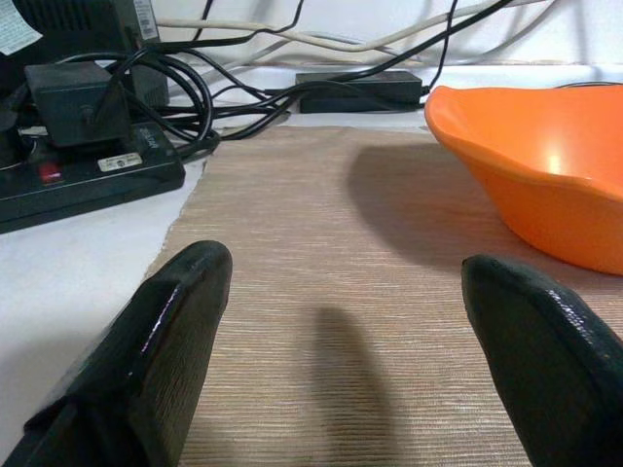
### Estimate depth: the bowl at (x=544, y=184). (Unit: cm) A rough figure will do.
About 13 centimeters.

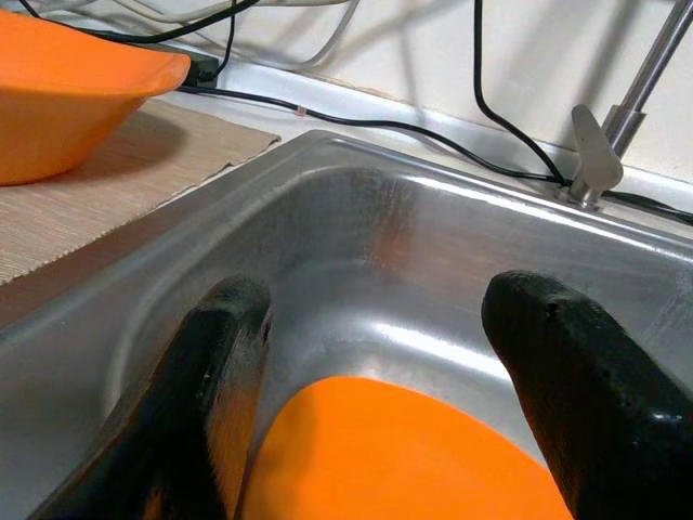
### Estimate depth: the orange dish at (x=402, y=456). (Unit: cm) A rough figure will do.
About 30 centimeters.

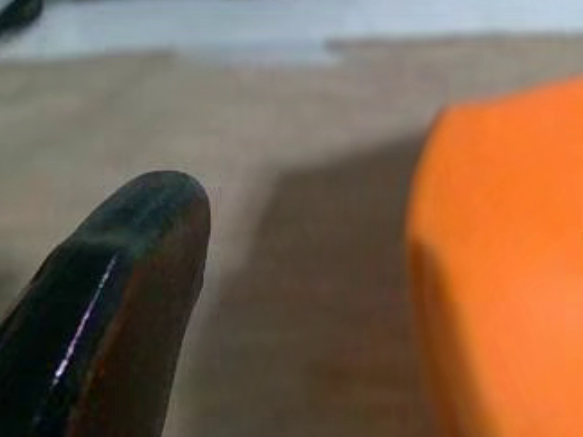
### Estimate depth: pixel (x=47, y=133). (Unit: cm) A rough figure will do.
About 26 centimeters.

